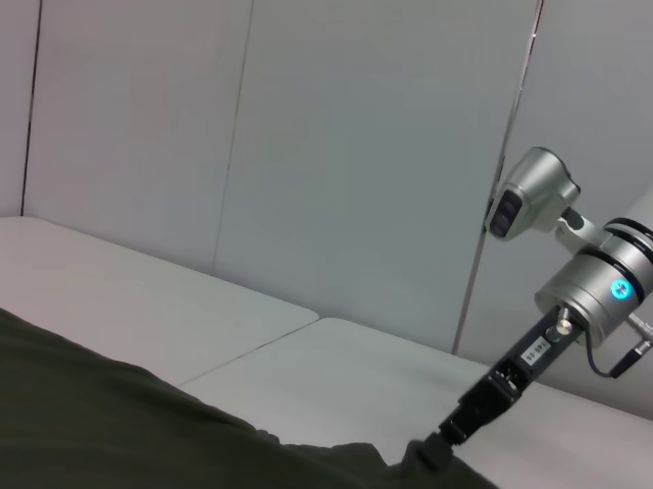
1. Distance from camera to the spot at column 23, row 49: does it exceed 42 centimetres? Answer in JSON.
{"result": true}
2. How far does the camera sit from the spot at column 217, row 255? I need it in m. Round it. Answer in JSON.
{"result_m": 0.93}
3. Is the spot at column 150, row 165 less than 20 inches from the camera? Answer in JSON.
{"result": false}
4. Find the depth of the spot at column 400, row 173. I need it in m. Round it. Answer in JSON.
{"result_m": 0.80}
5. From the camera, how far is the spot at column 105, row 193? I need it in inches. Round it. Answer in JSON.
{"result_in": 40}
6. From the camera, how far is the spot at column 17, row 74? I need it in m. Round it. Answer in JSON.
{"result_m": 0.99}
